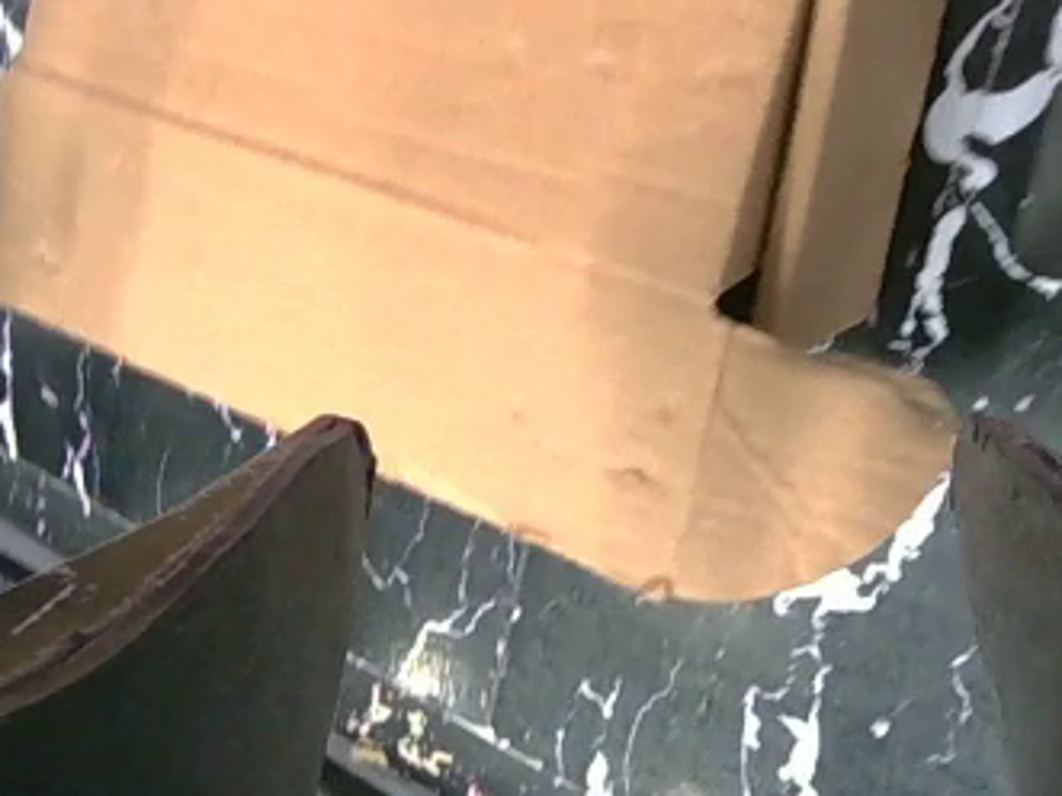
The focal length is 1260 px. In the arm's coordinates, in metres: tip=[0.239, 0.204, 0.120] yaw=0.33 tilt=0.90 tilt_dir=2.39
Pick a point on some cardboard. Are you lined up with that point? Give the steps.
Cardboard: at (486, 11)
Going straight down, the gripper lands at: (829, 387)
Offset right in the image ≈ -0.062 m
Offset up in the image ≈ 0.058 m
Image right, in the arm's axes = (cos(yaw), sin(yaw)) = (cos(0.33), sin(0.33)) = (0.946, 0.324)
Image up, in the arm's axes = (-sin(yaw), cos(yaw)) = (-0.324, 0.946)
Move = offset right * image right + offset up * image up = -0.062 * (0.946, 0.324) + 0.058 * (-0.324, 0.946) = (-0.077, 0.035) m
New position = tip + move = (0.239, 0.204) + (-0.077, 0.035) = (0.162, 0.239) m
Distance to move = sqrt((-0.077)^2 + 0.035^2) = 0.085 m
Lined up (within 0.02 m)? 0.085 >= 0.02, so no
